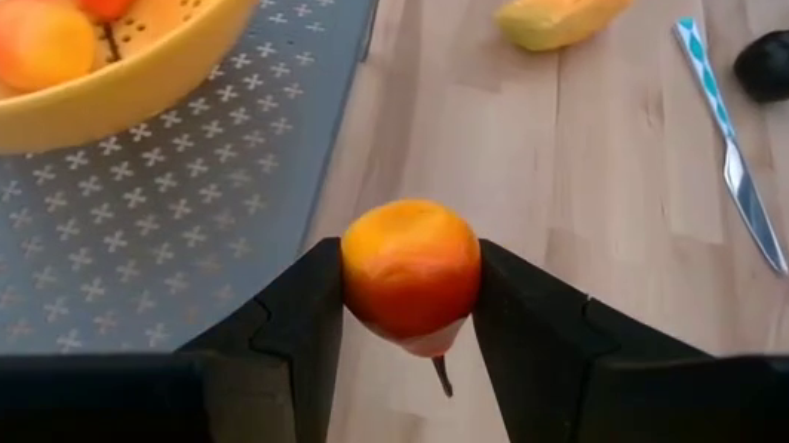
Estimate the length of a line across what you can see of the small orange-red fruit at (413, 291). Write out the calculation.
True size ≈ 2.6 cm
Edges: (343, 273), (473, 307)
Size in pixels = √((473 − 343)² + (307 − 273)²) = 134 px
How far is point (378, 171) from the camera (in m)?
0.34
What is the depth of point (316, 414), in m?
0.08
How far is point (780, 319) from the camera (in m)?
0.33
